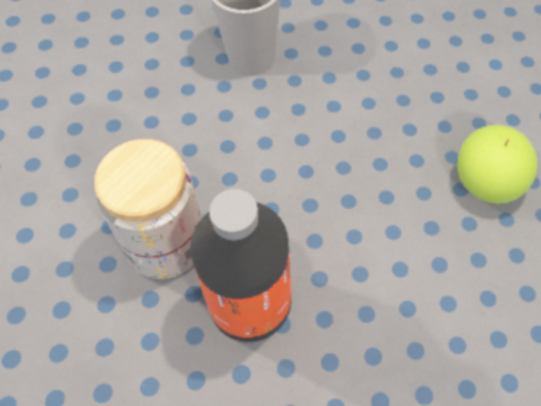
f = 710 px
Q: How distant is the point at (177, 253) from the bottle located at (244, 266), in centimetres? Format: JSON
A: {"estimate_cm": 12.0}
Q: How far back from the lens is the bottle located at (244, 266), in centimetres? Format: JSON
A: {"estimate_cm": 48.4}
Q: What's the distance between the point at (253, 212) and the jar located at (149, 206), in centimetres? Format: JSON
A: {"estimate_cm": 9.7}
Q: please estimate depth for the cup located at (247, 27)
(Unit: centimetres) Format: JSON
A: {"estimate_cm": 64.5}
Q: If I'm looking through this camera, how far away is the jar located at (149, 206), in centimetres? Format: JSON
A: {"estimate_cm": 52.3}
